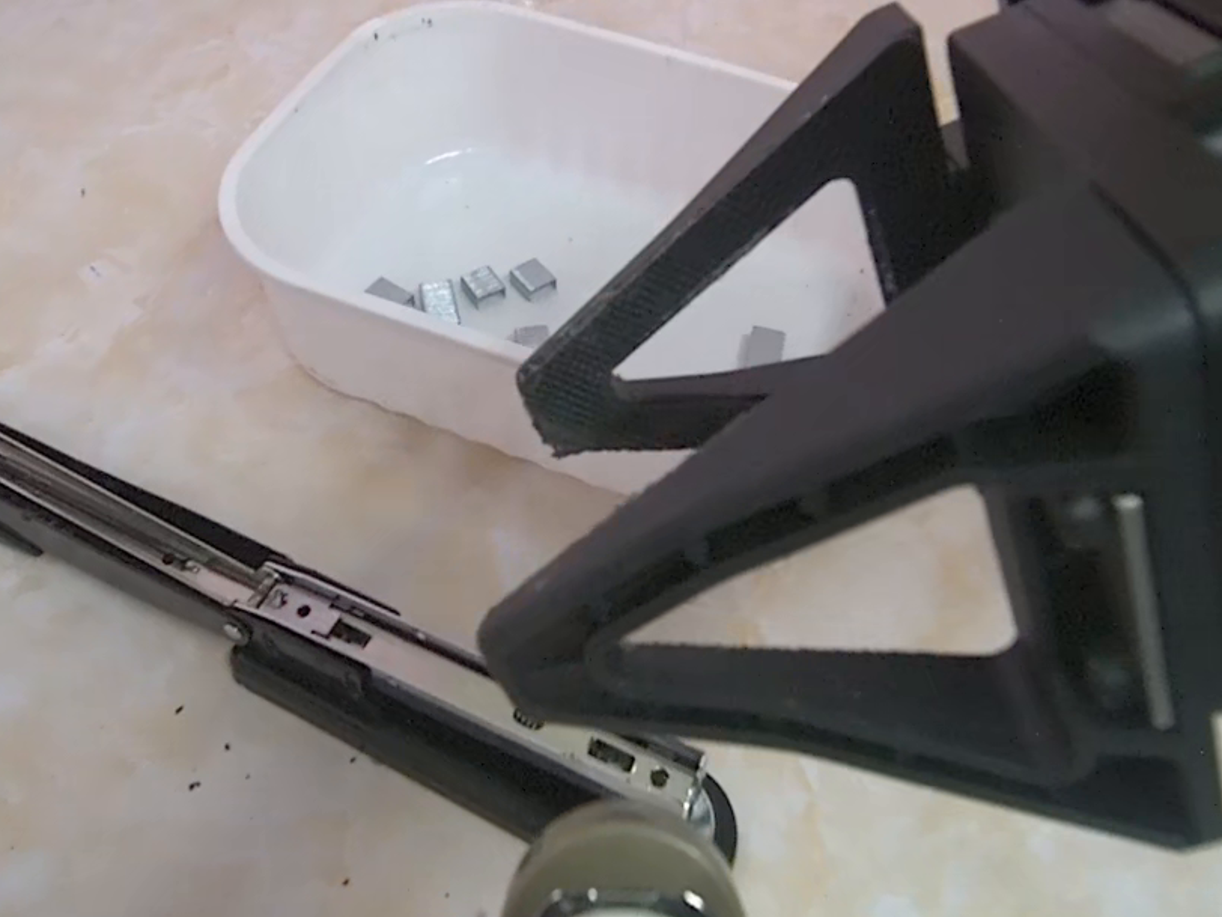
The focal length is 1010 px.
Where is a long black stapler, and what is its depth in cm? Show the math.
Location: (148, 530)
Opposite edges: (270, 701), (328, 579)
Size in the image = √((328 - 270)² + (701 - 579)²) = 135 px
Physical size ≈ 3.8 cm
Depth = focal length × physical size / size in the image = 1010 × 3.8 / 135 = 28.4 cm
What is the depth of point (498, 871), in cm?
27.0
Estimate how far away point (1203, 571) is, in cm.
8.8
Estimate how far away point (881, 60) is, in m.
0.139
